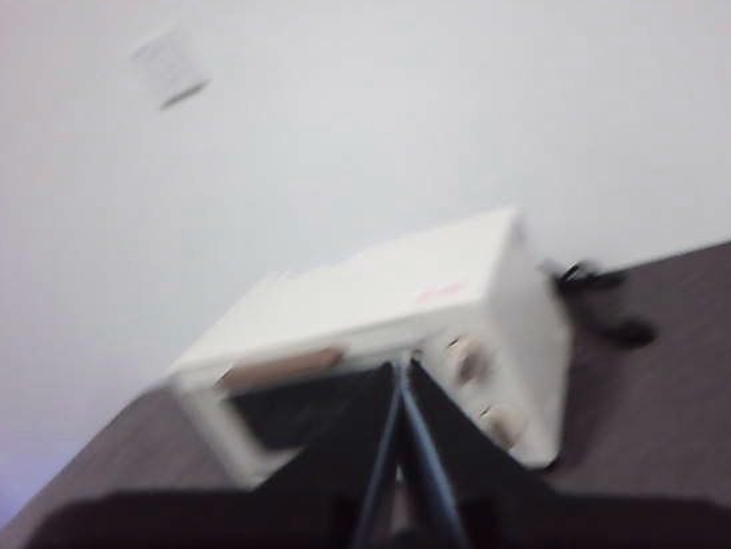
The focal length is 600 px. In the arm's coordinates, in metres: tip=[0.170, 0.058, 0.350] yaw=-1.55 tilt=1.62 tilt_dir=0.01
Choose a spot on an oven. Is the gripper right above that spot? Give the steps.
Oven: pixel (380, 342)
Going straight down, the gripper lands: below the picture
Error right in the picture ~ -0.078 m
Error up in the picture ~ 0.359 m
Picture right, in the arm's axes = (cos(yaw), sin(yaw)) = (cos(-1.55), sin(-1.55)) = (0.021, -1.000)
Picture up, in the arm's axes = (-sin(yaw), cos(yaw)) = (1.000, 0.021)
Move = error right * picture right + error up * picture up = -0.078 * (0.021, -1.000) + 0.359 * (1.000, 0.021) = (0.357, 0.086) m
Target = tip + move = (0.170, 0.058) + (0.357, 0.086) = (0.527, 0.144) m
Distance to move = sqrt(0.357**2 + 0.086**2) = 0.367 m
Lined up (within 0.02 m)? 0.367 >= 0.02, so no
